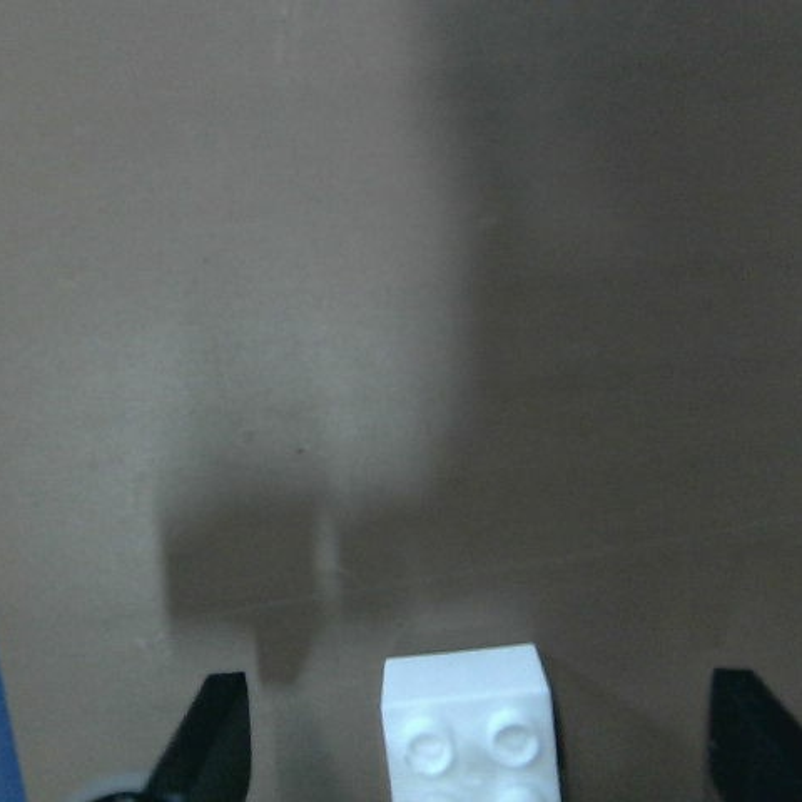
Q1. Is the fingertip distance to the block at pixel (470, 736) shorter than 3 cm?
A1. yes

